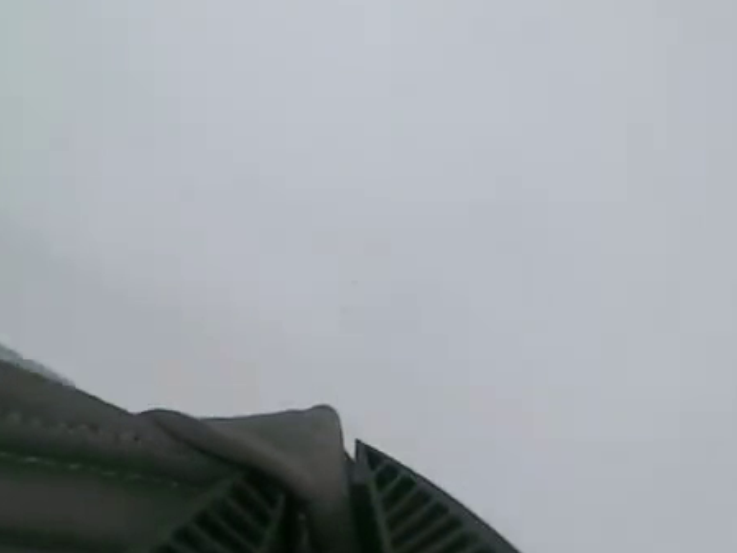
1. Guess how far the point at column 368, row 84 is from the lens.
Options: 29.2 cm | 59.8 cm
29.2 cm
2. Estimate depth: the point at column 552, row 297.
Options: 47.5 cm | 31.8 cm
31.8 cm
3. Between the point at column 706, row 455 and the point at column 109, row 117, what's closest to the camera?
Options: the point at column 109, row 117 | the point at column 706, row 455
the point at column 109, row 117
4. Of the point at column 81, row 2 and the point at column 406, row 306, which sits deeper in the scene?
Options: the point at column 81, row 2 | the point at column 406, row 306
the point at column 406, row 306
5. Calculate the distance from the point at column 406, row 306 to the point at column 114, row 133.
Options: 14.1 cm | 8.4 cm
14.1 cm
6. What's the distance to the point at column 114, row 133 from the camera position?
Options: 17.7 cm | 6.3 cm | 29.7 cm | 10.5 cm
29.7 cm
